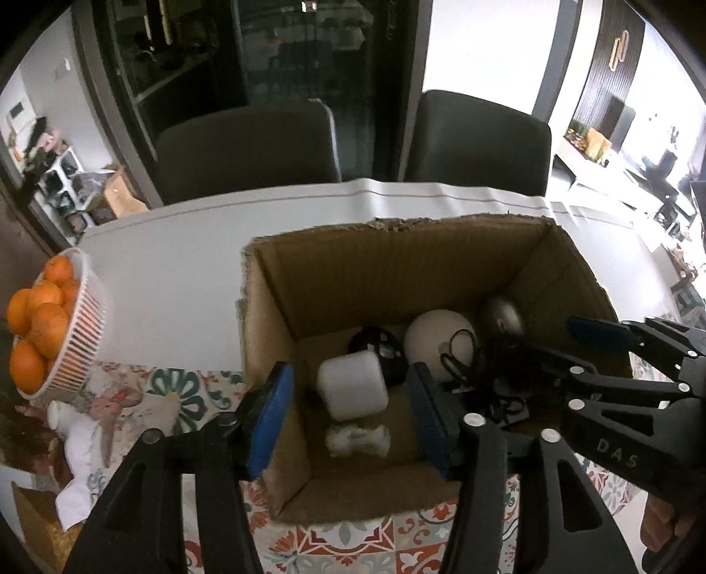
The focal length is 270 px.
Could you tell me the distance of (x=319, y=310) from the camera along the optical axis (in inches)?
8.82

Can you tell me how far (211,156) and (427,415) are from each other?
0.513 m

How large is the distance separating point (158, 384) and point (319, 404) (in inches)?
7.67

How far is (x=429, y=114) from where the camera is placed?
468mm

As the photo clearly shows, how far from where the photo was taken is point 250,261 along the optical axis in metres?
0.142

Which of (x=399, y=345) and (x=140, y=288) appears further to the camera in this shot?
(x=140, y=288)

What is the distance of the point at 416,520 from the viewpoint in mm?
187

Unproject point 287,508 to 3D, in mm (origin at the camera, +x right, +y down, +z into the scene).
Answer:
(-28, 94, 93)

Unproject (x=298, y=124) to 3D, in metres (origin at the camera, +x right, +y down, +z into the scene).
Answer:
(-0.086, -0.291, 0.374)

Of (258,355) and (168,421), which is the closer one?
(258,355)

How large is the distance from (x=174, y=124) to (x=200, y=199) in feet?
5.791

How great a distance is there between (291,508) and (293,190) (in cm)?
41.3

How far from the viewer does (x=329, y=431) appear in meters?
0.215

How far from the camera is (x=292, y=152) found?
403 millimetres

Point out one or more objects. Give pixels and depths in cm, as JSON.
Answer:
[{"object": "box", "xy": [397, 274], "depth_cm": 19.7}]

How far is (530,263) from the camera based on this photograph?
20.8 cm

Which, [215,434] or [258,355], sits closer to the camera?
[215,434]

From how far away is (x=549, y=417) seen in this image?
177 millimetres
